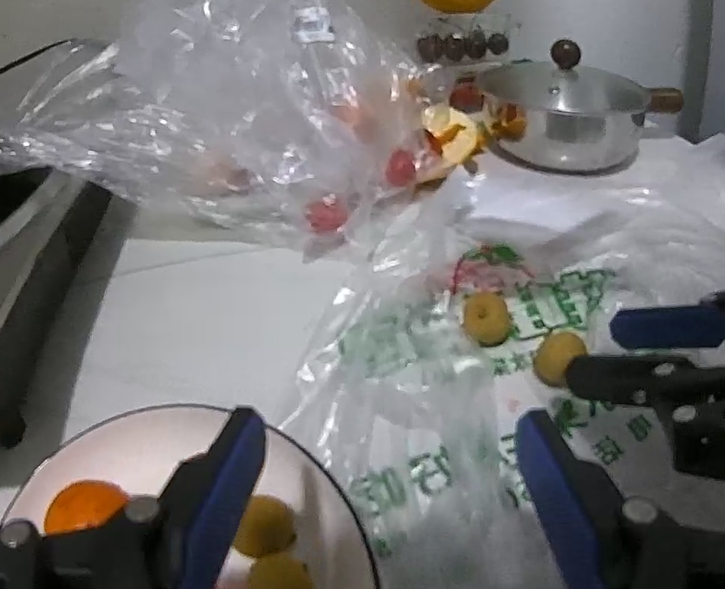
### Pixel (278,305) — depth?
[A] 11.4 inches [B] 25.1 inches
A

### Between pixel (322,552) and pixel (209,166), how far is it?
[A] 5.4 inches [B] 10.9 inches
B

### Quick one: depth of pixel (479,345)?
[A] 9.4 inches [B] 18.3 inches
A

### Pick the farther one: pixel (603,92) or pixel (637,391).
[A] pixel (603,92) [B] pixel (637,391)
A

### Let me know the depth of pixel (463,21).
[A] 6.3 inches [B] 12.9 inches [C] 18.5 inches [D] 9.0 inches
C

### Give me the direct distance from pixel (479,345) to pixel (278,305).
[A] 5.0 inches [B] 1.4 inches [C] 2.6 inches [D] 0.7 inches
A

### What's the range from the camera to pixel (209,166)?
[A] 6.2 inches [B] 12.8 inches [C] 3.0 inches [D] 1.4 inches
B

